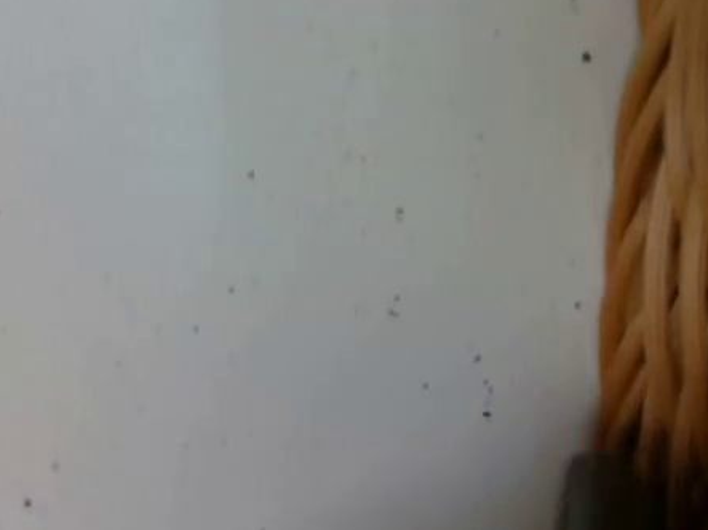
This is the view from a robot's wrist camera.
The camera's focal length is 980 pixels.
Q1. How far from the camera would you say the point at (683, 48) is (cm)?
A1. 10.4

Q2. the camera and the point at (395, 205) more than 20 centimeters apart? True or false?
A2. false

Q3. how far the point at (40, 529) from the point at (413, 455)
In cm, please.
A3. 4.2

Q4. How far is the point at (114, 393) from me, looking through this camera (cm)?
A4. 9.9

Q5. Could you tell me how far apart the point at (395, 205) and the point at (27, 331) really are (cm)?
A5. 4.1

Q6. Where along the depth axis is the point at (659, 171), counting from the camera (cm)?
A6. 10.9

